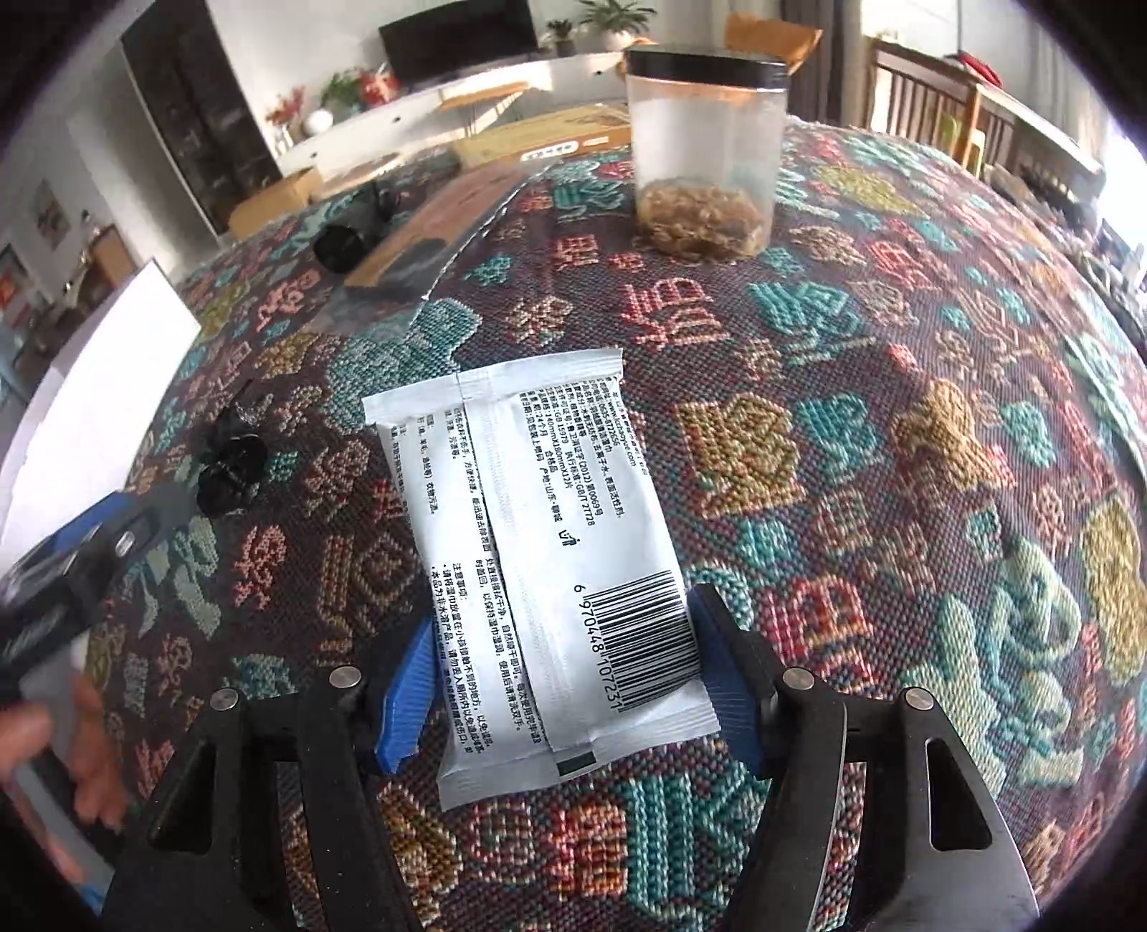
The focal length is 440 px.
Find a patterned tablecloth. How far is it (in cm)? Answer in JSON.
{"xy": [895, 445], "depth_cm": 14.0}
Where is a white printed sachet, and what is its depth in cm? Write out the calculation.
Location: (544, 573)
Endpoints: (432, 596), (671, 541)
Size in pixels = √((671 - 432)² + (596 - 541)²) = 245 px
Real size ≈ 5.7 cm
Distance = focal length × real size / size in pixels = 440 × 5.7 / 245 = 10.2 cm
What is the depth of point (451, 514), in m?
0.102
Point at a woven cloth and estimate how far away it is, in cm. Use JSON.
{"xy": [824, 373], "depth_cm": 16.5}
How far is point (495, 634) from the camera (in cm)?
9.4
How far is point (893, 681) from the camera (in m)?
0.101
